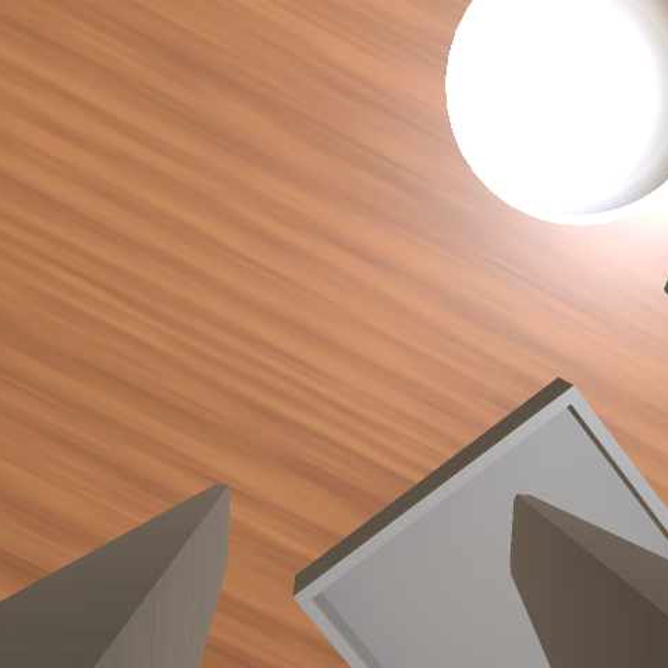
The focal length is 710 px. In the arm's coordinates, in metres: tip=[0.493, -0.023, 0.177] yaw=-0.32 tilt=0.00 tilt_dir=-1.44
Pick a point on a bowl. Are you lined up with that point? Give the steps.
Bowl: at (583, 102)
Going straight down, the gripper lands at: (357, 431)
Gap right in the picture ≈ 0.066 m
Gap up in the picture ≈ 0.110 m
Picture right, in the arm's axes = (cos(yaw), sin(yaw)) = (cos(-0.32), sin(-0.32)) = (0.949, -0.315)
Picture up, in the arm's axes = (-sin(yaw), cos(yaw)) = (0.315, 0.949)
Move = gap right × picture right + gap up × picture up = 0.066 × (0.949, -0.315) + 0.110 × (0.315, 0.949) = (0.097, 0.084) m
Goal = tip + move = (0.493, -0.023) + (0.097, 0.084) = (0.590, 0.061) m
Length of the move = √(0.097² + 0.084²) = 0.128 m
Lined up (within 0.02 m)? 0.128 ≥ 0.02, so no
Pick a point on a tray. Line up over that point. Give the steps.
Tray: at (465, 543)
Going straight down, the gripper lands at: (357, 431)
Gap right in the picture ≈ 0.038 m
Gap up in the picture ≈ -0.036 m
Picture right, in the arm's axes = (cos(yaw), sin(yaw)) = (cos(-0.32), sin(-0.32)) = (0.949, -0.315)
Picture up, in the arm's axes = (-sin(yaw), cos(yaw)) = (0.315, 0.949)
Move = gap right × picture right + gap up × picture up = 0.038 × (0.949, -0.315) + (-0.036) × (0.315, 0.949) = (0.025, -0.046) m
Goal = tip + move = (0.493, -0.023) + (0.025, -0.046) = (0.518, -0.069) m
Length of the move = √(0.025² + (-0.046)²) = 0.052 m
Lined up already (within 0.02 m)? 0.052 ≥ 0.02, so no
